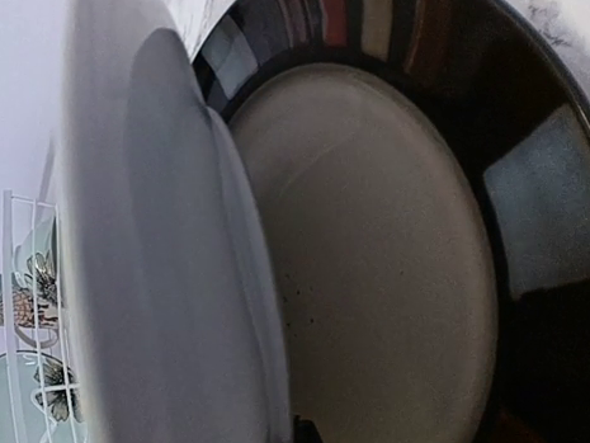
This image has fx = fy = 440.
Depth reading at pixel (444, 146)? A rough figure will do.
9 centimeters
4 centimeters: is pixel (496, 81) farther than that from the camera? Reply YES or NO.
YES
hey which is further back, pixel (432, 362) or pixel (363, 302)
pixel (363, 302)
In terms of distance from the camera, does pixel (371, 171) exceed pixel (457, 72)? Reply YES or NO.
YES
